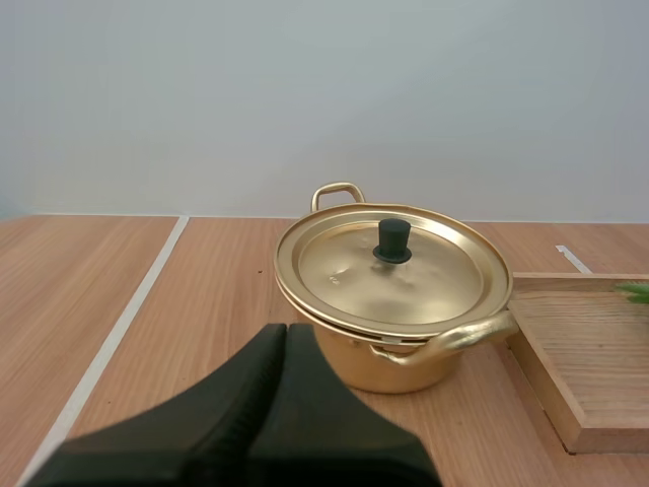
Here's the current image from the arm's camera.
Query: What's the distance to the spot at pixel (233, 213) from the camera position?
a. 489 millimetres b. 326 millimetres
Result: a
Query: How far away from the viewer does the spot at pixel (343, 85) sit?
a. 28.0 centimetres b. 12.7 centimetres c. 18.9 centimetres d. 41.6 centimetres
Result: d
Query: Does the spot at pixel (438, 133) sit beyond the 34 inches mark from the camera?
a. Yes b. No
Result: b
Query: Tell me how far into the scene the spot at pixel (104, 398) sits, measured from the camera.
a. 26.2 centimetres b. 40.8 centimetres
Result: a
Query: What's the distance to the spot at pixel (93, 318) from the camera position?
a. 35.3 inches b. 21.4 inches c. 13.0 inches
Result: c
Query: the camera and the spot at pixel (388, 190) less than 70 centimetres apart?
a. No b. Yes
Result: b
